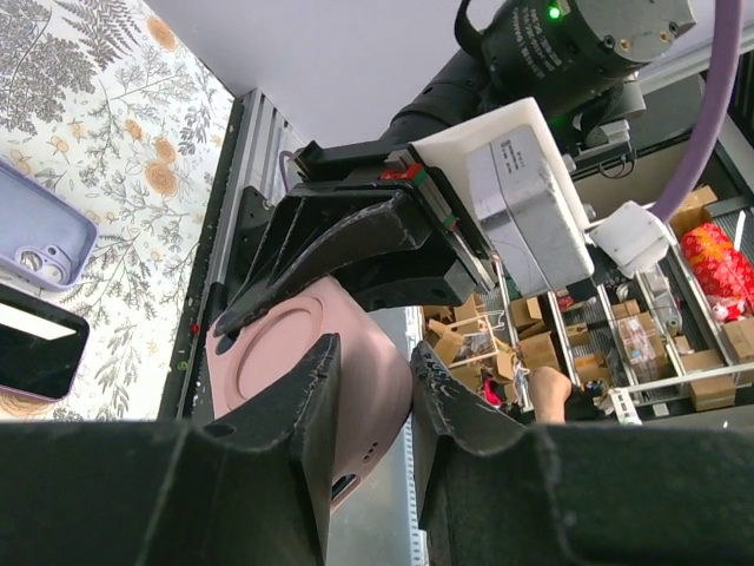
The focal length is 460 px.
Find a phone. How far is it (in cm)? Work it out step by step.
Pixel: (43, 336)
Edge pixels: (17, 391), (46, 303)
Size in the image = √((46 - 17)² + (391 - 303)²) = 93 px
True size ≈ 6.8 cm
Depth = focal length × true size / size in the image = 460 × 6.8 / 93 = 33.6 cm
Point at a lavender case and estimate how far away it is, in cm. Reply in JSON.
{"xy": [48, 238], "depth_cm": 36.8}
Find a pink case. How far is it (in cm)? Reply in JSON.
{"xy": [375, 382], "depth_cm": 13.2}
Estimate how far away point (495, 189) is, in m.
0.131
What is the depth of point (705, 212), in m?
3.650
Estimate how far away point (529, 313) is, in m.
3.949
